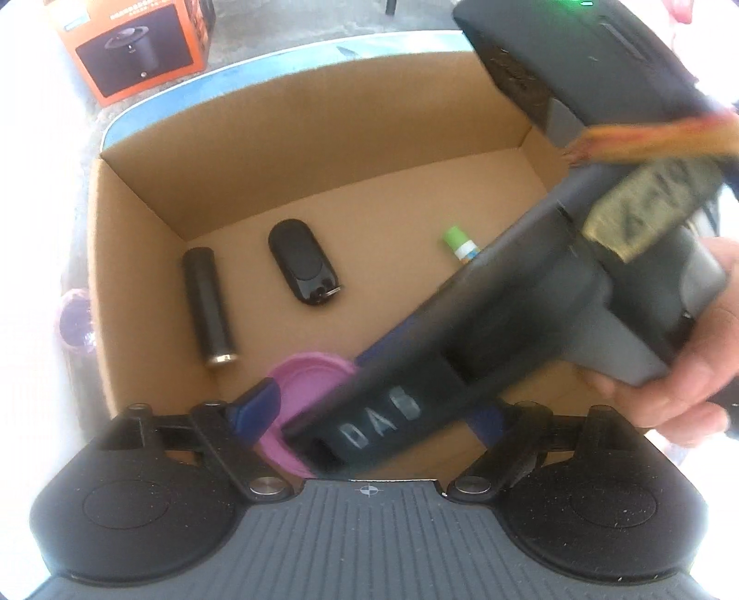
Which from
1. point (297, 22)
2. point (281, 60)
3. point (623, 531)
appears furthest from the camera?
point (297, 22)

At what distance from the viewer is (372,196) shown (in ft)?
0.783

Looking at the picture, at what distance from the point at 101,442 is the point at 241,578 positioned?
5.9 cm

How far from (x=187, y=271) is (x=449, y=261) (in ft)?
0.572

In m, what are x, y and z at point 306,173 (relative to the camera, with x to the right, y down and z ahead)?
(-0.041, -0.083, 0.206)

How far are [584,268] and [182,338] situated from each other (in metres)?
0.185

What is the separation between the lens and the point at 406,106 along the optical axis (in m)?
0.178

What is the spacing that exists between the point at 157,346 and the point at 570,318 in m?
0.159

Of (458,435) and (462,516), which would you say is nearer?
(462,516)

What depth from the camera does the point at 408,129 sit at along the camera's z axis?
0.654 feet

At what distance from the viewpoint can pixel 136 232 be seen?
5.67 inches

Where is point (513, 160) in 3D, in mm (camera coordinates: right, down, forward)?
(120, -123, 260)

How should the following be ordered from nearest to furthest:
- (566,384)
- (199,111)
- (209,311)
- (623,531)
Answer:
(623,531)
(199,111)
(209,311)
(566,384)

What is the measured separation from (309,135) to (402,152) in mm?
73

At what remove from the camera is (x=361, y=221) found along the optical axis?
233 millimetres

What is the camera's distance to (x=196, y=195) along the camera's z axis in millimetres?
179

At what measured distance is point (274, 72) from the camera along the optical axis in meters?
0.279

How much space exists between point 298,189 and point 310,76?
8.9 centimetres

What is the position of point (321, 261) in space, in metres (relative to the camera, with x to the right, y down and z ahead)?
(-0.032, -0.027, 0.212)

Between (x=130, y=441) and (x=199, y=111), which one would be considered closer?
(x=130, y=441)

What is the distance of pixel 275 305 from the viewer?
0.215 metres

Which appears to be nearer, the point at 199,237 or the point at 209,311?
the point at 209,311

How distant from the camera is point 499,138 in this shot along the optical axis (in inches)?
9.52
